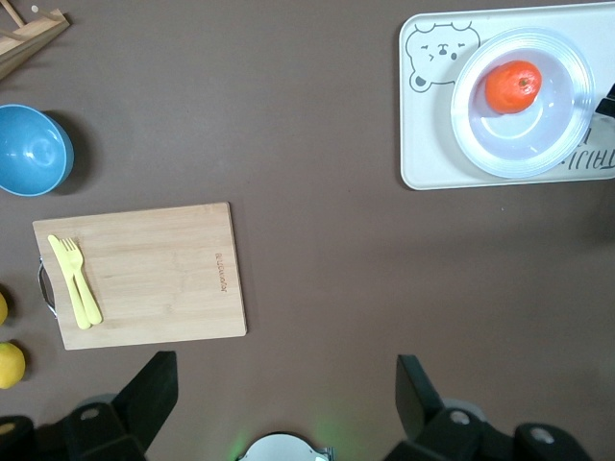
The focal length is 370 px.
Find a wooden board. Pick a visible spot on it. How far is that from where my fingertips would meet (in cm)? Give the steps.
Where the fingertips would meet: at (287, 375), depth ≈ 16.4 cm
Wooden board: at (160, 271), depth ≈ 63.4 cm
Ahead = object depth - fingertip depth = 63.4 - 16.4 = 47.0 cm
Right of the fingertips ≈ -24.5 cm
Down from the fingertips ≈ 0.1 cm
Distance = sqrt(ahead^2 + right^2 + down^2) = sqrt(47.0^2 + (-24.5)^2 + 0.1^2) = 53.0 cm
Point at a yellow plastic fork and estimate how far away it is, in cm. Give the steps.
Position in the image: (75, 258)
Edge pixels: (68, 239), (97, 323)
Apparent size = sqrt((97 - 68)^2 + (323 - 239)^2) = 89 px
Physical size ≈ 15.4 cm
Depth = focal length * physical size / apparent size = 370 * 15.4 / 89 = 64.0 cm
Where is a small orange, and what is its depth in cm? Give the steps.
Position in the image: (513, 84)
Edge pixels: (513, 60), (513, 112)
Apparent size = 112 - 60 = 52 px
Physical size ≈ 7.3 cm
Depth = focal length * physical size / apparent size = 370 * 7.3 / 52 = 51.9 cm
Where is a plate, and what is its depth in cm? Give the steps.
Position in the image: (522, 144)
Edge pixels: (473, 54), (571, 151)
Apparent size = sqrt((571 - 473)^2 + (151 - 54)^2) = 138 px
Physical size ≈ 22.9 cm
Depth = focal length * physical size / apparent size = 370 * 22.9 / 138 = 61.4 cm
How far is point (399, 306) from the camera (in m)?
0.66
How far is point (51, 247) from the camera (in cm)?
62.4
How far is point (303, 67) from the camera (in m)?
0.58
